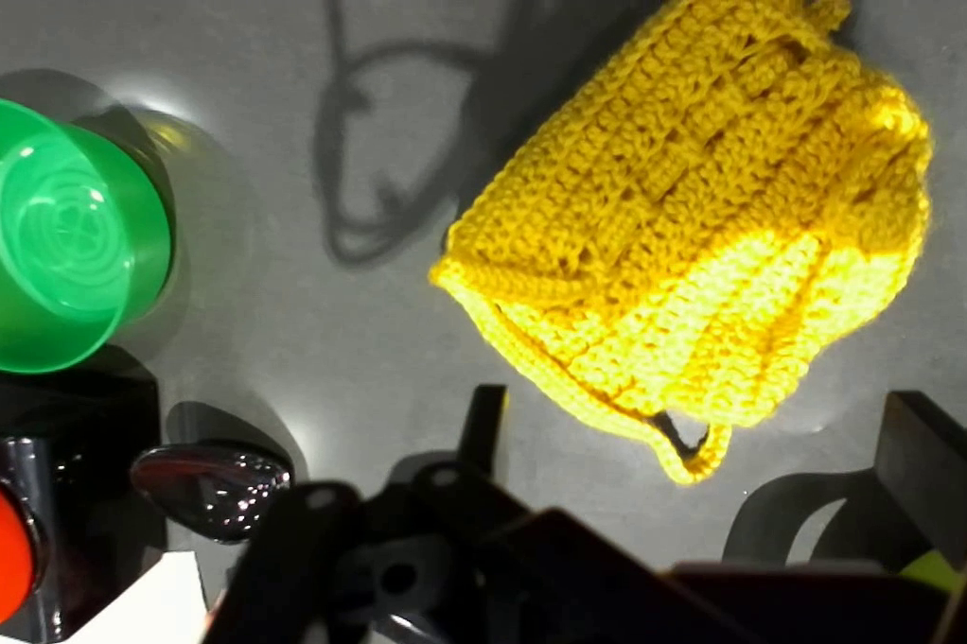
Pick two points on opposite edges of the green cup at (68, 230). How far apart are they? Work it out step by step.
Real span: about 10.7 cm
Edges: (68, 125), (68, 366)
Apparent span = 366 - 125 = 241 px
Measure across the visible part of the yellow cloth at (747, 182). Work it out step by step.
Real span: about 16.7 cm
Edges: (540, 387), (864, 68)
Apparent span = sqrt((864 - 540)^2 + (387 - 68)^2) = 455 px
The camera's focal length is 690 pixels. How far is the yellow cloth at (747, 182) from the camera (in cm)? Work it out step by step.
Distance = focal length * real span / apparent span = 690 * 16.7 / 455 = 25.3 cm
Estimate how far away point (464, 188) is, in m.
0.315
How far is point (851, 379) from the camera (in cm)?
31.9
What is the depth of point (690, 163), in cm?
25.3
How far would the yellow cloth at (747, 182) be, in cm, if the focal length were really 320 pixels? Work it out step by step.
Distance = focal length * real span / apparent span = 320 * 16.7 / 455 = 11.7 cm
